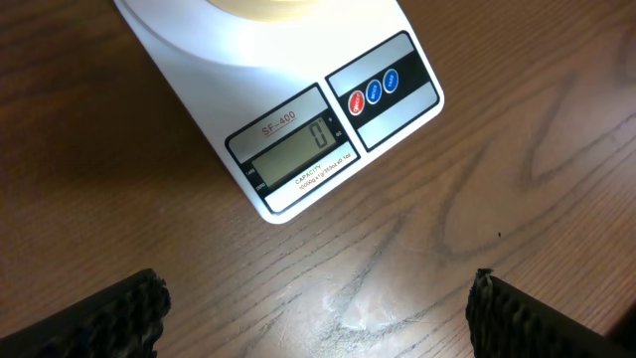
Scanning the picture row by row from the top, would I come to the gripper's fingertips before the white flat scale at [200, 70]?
No.

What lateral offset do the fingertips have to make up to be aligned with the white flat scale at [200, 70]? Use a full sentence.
The lateral move that lines the hand up with the white flat scale at [200, 70] is 6.8 cm to the left.

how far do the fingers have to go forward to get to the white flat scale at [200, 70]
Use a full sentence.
Depth-wise, along the approach, the white flat scale at [200, 70] lies in front of the fingers by 11.9 cm.

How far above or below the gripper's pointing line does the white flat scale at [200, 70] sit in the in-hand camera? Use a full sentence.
From the hand camera's perspective, the white flat scale at [200, 70] is offset from the gripper centerline by 4.8 cm up.

